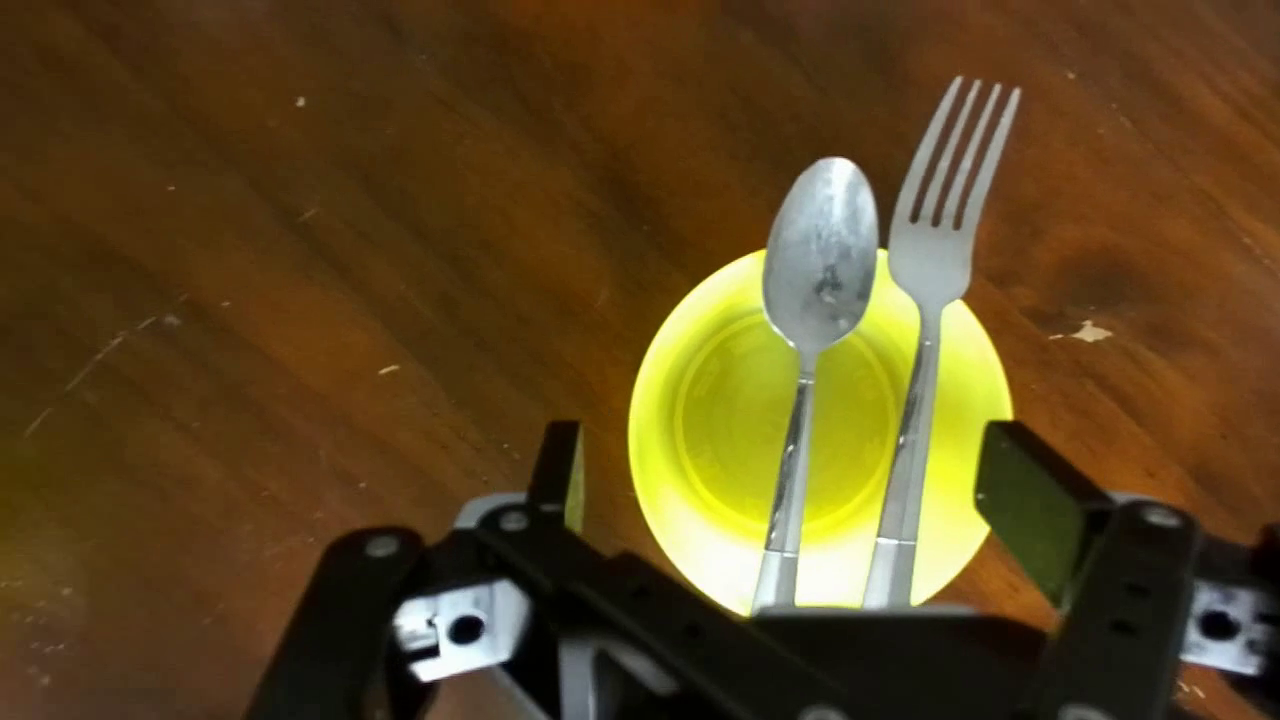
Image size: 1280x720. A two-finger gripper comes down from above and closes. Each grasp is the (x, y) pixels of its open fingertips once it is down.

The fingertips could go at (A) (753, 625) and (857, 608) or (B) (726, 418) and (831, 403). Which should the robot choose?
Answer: B

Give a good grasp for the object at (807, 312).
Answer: [[699, 308], [885, 328]]

